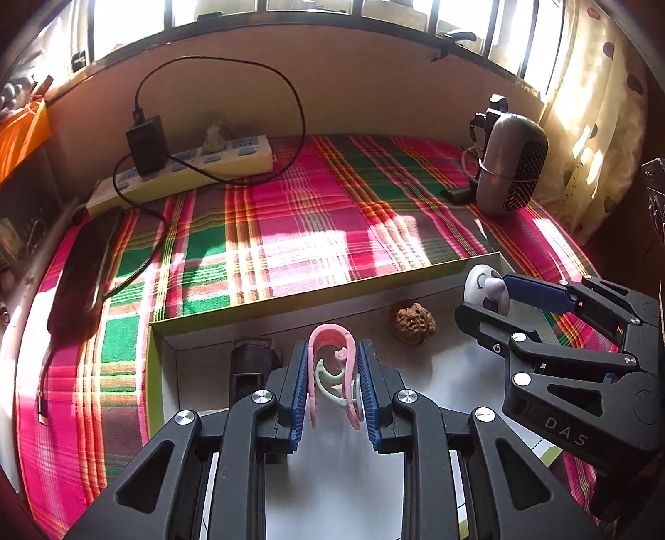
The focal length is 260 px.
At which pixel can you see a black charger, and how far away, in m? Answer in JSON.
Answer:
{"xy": [146, 143], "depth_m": 0.205}

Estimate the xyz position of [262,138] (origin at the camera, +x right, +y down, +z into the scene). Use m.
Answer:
(-0.093, -0.189, 0.291)

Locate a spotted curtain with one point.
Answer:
[590, 137]

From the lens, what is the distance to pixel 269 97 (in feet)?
1.00

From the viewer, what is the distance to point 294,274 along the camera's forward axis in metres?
0.18

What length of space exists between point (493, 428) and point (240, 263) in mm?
185

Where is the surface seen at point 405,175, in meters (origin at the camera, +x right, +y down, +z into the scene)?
(0.096, -0.141, 0.307)

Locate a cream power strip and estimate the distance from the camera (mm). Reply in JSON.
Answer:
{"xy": [183, 175], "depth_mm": 239}

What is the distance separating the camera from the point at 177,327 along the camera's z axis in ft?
0.40

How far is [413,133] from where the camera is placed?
0.41 metres

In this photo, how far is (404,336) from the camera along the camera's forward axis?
0.14 m

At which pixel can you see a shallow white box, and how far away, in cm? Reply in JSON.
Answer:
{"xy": [416, 287], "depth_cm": 16.5}

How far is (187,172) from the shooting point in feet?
0.78

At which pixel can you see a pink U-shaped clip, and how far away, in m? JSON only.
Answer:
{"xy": [333, 366], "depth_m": 0.112}

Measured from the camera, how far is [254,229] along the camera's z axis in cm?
21.2

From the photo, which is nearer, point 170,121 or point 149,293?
point 149,293

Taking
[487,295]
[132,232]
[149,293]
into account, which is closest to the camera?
[487,295]

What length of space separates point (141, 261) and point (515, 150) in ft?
1.25

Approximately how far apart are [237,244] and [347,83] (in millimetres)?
322

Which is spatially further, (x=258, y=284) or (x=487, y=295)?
(x=258, y=284)

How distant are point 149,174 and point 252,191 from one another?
144mm

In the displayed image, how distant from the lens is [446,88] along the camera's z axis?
339mm

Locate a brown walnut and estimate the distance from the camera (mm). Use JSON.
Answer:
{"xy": [413, 322], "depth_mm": 140}
